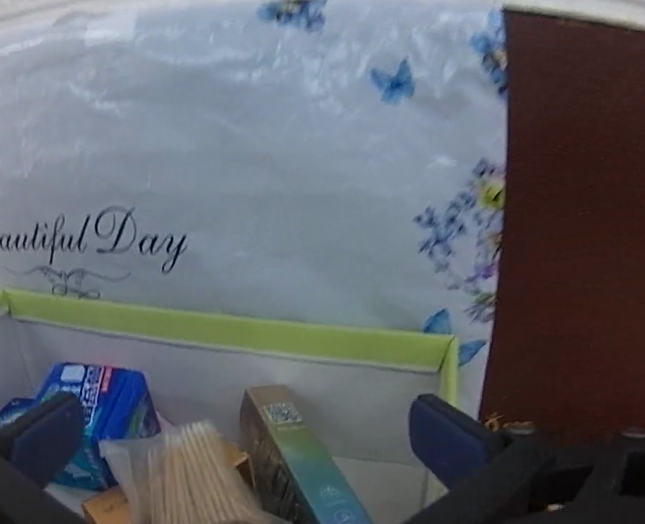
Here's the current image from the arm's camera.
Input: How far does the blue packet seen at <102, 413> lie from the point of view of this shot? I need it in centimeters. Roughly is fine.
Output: Approximately 24 cm.
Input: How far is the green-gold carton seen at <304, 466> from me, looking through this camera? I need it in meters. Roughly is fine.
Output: Approximately 0.22 m.
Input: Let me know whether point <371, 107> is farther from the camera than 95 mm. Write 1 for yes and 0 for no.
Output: 1
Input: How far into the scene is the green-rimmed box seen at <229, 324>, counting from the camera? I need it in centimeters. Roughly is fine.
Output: Approximately 27 cm.
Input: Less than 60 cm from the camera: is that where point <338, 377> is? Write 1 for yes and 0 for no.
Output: 1
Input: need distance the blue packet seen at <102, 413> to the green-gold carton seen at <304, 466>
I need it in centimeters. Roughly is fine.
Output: Approximately 10 cm.
